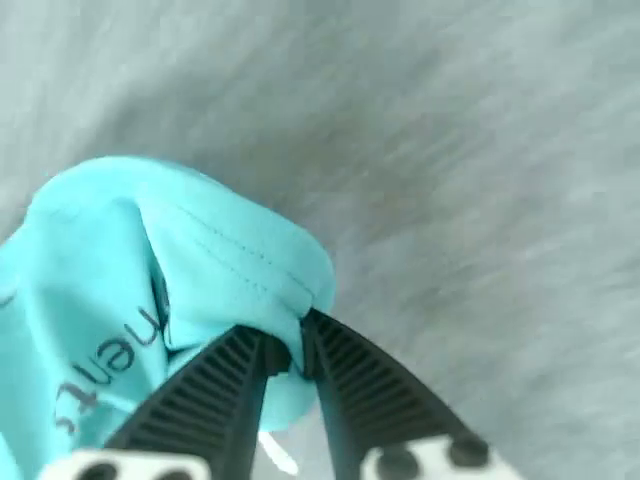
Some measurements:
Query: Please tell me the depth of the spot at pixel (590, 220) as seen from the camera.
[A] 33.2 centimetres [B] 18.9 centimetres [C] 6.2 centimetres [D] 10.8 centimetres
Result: [B] 18.9 centimetres
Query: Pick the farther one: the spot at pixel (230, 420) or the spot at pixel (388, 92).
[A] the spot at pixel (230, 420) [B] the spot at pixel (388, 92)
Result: [B] the spot at pixel (388, 92)
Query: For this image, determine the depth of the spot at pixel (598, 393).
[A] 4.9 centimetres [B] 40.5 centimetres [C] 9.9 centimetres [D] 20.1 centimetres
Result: [D] 20.1 centimetres
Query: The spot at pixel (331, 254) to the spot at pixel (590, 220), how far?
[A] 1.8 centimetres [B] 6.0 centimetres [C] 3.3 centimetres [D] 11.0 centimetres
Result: [D] 11.0 centimetres
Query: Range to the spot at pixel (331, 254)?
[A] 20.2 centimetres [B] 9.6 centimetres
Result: [A] 20.2 centimetres
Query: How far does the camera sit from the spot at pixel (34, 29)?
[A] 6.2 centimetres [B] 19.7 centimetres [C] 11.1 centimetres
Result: [B] 19.7 centimetres
